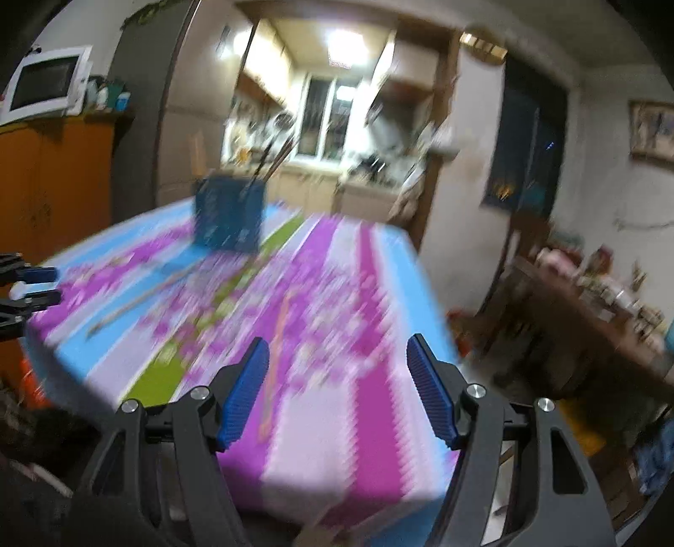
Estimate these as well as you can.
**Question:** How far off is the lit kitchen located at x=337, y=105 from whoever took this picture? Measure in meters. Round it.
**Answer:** Roughly 3.1 metres.

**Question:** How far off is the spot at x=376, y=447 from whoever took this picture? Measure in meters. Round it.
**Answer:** Roughly 0.2 metres.

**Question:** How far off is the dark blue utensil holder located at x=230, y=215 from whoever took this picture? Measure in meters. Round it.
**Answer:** Roughly 0.4 metres.

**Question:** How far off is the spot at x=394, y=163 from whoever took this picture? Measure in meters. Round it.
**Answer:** Roughly 2.5 metres.

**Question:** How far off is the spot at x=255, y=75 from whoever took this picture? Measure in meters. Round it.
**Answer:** Roughly 1.7 metres.

